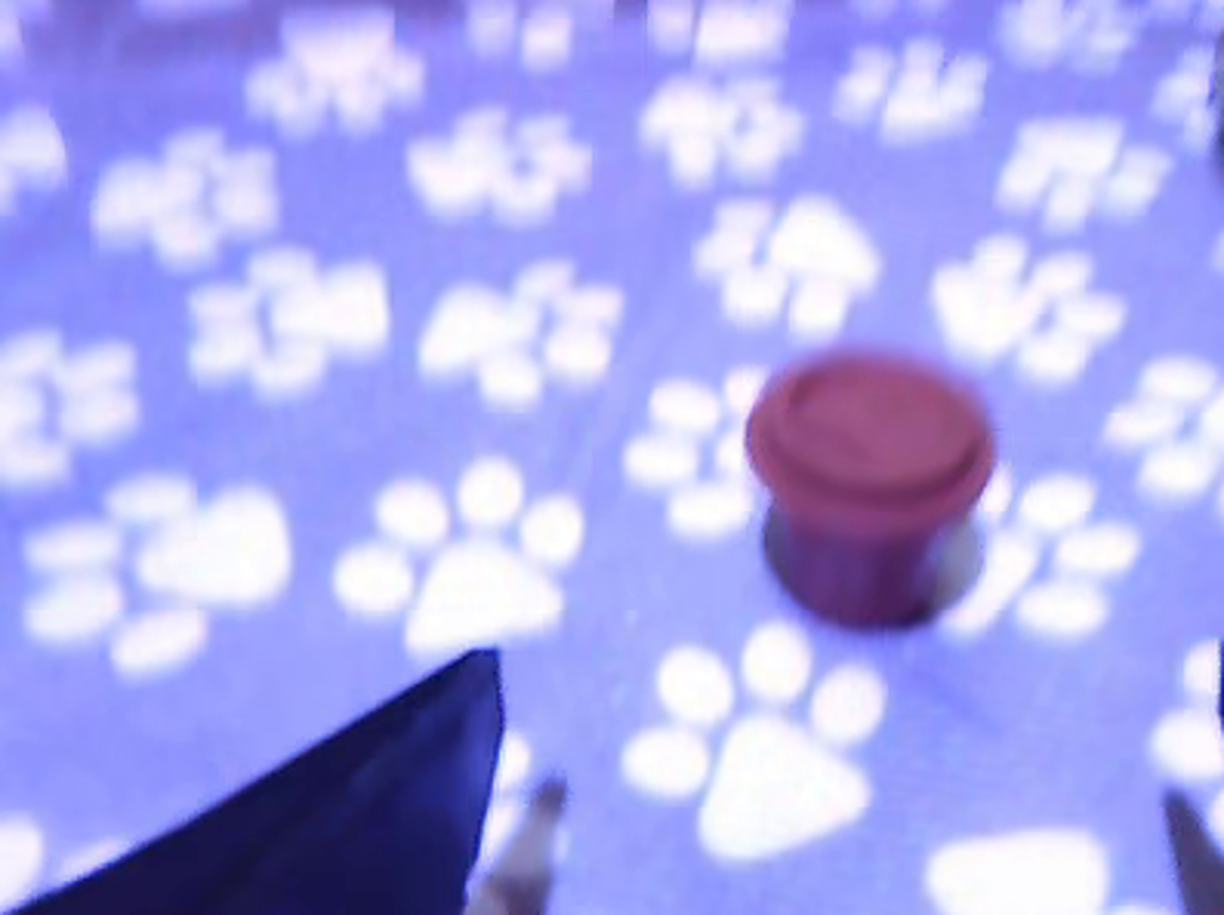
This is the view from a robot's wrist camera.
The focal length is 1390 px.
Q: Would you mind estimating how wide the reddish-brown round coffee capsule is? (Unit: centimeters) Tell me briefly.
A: I'd say 2.8 cm.
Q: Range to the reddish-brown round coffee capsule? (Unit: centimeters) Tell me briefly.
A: The depth is 16.3 cm.
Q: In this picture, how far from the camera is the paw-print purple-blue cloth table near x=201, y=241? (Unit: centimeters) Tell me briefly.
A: Looks like 24.0 cm.
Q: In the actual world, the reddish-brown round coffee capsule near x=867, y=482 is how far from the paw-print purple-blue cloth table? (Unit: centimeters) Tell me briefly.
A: Roughly 13.9 cm in a straight line.
